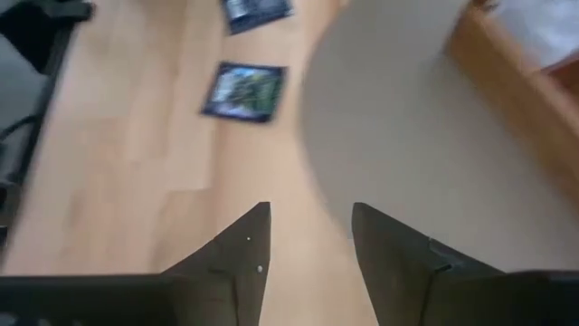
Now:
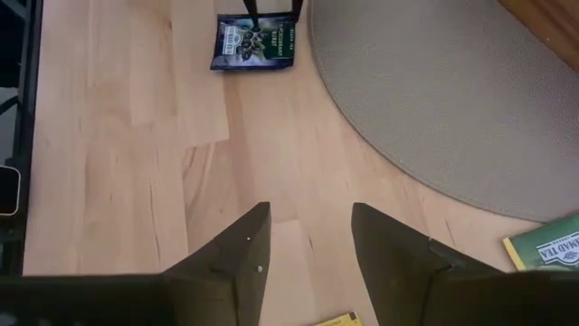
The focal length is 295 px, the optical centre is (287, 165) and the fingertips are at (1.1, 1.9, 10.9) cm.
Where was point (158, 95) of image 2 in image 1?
[152, 135]
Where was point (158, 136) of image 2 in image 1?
[143, 175]
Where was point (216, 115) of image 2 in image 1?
[199, 161]
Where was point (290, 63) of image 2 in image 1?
[274, 119]
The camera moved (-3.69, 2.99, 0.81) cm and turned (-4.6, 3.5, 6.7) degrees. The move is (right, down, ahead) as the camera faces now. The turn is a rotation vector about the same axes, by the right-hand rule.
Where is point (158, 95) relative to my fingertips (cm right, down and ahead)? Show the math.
Match in image 1: (152, 135)
Lens distortion: small
With the camera's turn undone = (152, 135) rotated by (4.6, -3.5, -6.7) degrees = (124, 127)
Parallax in x = 124 − 158 = -34 px
Pixels from centre = 124 − 287 = -163 px
Depth = (focal length × move right − pixels from centre × move ahead) / parallax = (295 × (-3.69) − (-163) × 0.81) / (-34) = (-1088.55 − (-132.03)) / (-34) = -956.52 / (-34) = 28.1 cm
Right of the camera = (x − centre x) × depth / focal length = (158 − 287) × 28.1 / 295 = -12.3 cm
Down from the camera = (y − centre y) × depth / focal length = (95 − 165) × 28.1 / 295 = -6.7 cm
Offset = (right, down, depth) − fingertips = (-12.3, -6.7, 28.1) − (1.1, 1.9, 10.9) = (-13.4, -8.6, 17.2) cm
Between the fingers? no
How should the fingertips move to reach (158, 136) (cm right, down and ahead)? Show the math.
Match in image 1: (143, 175)
Lens distortion: small
With the camera's turn undone = (143, 175) rotated by (4.6, -3.5, -6.7) degrees = (121, 170)
Parallax in x = 121 − 158 = -37 px
Pixels from centre = 121 − 287 = -166 px
Depth = (focal length × move right − pixels from centre × move ahead) / parallax = (295 × (-3.69) − (-166) × 0.81) / (-37) = (-1088.55 − (-134.46)) / (-37) = -954.09 / (-37) = 25.8 cm
Right of the camera = (x − centre x) × depth / focal length = (158 − 287) × 25.8 / 295 = -11.3 cm
Down from the camera = (y − centre y) × depth / focal length = (136 − 165) × 25.8 / 295 = -2.5 cm
Offset = (right, down, depth) − fingertips = (-11.3, -2.5, 25.8) − (1.1, 1.9, 10.9) = (-12.4, -4.4, 14.9) cm
Between the fingers? no
